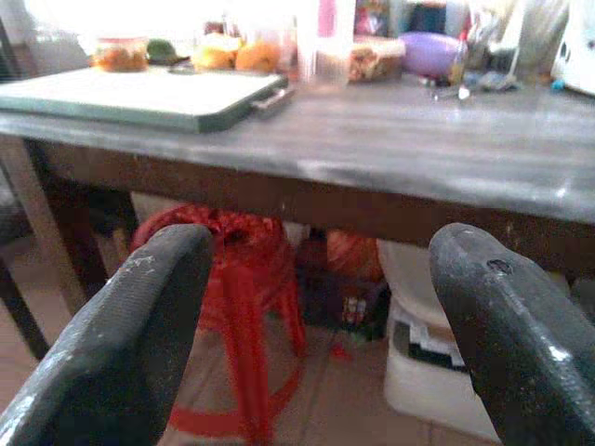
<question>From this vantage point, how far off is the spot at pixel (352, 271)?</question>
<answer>100.3 cm</answer>
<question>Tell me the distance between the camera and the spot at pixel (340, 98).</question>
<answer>61.1 cm</answer>
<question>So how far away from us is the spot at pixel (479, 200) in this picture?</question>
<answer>33.2 cm</answer>
